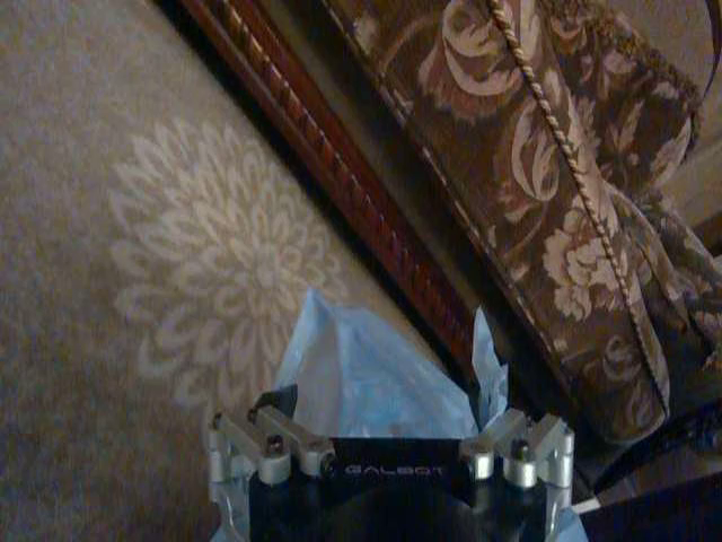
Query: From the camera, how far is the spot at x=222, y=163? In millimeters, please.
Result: 595 millimeters
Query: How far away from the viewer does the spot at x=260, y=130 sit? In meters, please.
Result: 0.705 meters
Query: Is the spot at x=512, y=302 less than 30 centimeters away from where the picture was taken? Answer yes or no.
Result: no
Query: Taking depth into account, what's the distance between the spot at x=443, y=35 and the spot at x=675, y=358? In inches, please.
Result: 37.7 inches
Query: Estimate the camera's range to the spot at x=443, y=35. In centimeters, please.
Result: 47.3 centimeters
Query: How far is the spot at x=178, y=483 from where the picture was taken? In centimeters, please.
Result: 37.4 centimeters
